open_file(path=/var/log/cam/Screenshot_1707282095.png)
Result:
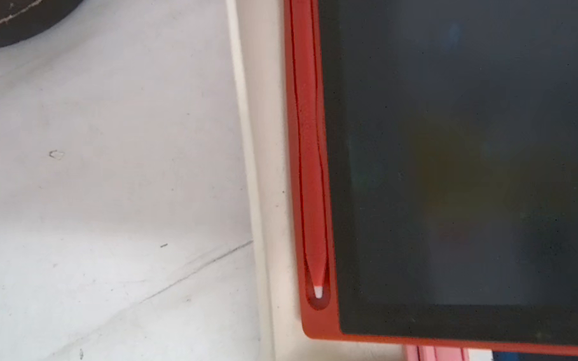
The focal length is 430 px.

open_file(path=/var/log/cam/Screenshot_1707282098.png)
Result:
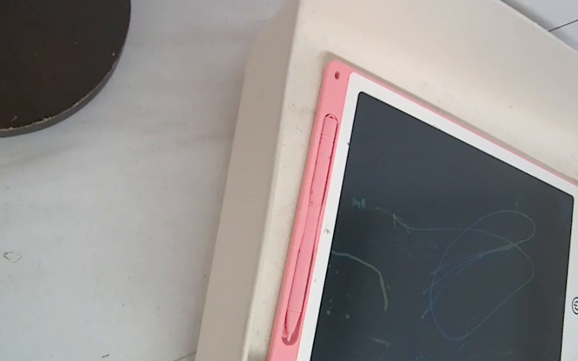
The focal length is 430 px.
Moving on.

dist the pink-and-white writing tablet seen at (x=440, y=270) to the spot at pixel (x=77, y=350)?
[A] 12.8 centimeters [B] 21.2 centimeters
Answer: [B]
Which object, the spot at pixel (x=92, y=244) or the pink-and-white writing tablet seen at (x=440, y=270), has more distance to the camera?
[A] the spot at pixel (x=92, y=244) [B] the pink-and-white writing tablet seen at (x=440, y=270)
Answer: [B]
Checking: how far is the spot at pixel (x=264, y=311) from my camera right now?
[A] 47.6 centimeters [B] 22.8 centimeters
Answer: [B]
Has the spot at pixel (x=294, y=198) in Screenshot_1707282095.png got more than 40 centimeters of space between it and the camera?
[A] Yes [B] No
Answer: [B]
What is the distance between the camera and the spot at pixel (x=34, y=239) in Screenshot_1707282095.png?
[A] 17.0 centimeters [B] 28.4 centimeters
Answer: [A]
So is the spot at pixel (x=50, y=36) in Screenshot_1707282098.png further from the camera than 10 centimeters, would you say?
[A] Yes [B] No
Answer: [A]
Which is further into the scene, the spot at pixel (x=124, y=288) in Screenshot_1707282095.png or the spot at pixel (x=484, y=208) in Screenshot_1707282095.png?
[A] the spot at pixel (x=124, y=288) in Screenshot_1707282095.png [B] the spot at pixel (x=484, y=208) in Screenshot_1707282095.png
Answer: [A]
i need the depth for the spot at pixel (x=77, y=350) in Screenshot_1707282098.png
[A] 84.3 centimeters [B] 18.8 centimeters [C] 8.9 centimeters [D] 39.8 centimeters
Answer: [B]
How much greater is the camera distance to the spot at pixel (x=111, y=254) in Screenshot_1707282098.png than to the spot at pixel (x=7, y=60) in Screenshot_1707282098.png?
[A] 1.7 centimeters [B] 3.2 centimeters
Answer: [B]
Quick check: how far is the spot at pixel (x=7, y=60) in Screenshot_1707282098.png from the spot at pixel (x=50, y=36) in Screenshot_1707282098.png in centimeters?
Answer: 1.9 centimeters
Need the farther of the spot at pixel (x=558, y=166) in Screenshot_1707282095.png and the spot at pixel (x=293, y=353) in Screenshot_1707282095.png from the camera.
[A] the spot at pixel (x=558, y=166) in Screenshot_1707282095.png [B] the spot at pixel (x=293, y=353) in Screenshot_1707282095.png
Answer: [B]
